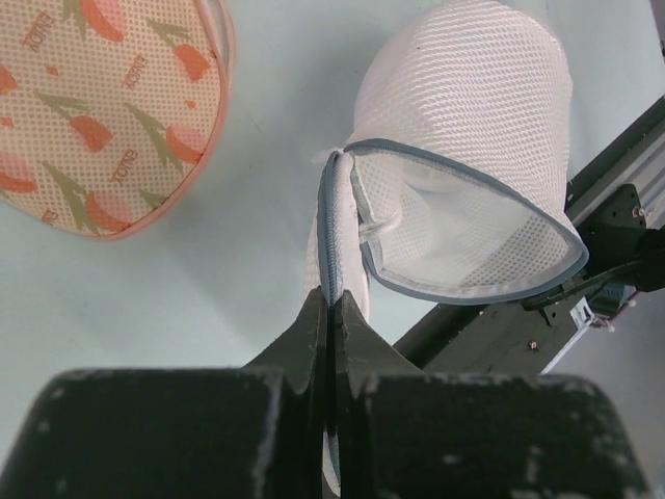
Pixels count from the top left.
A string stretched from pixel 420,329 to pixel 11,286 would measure 0.317 meters.
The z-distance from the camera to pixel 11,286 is 0.249 meters.
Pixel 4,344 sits 0.250 meters from the camera.
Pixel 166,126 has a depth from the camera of 0.256 meters.
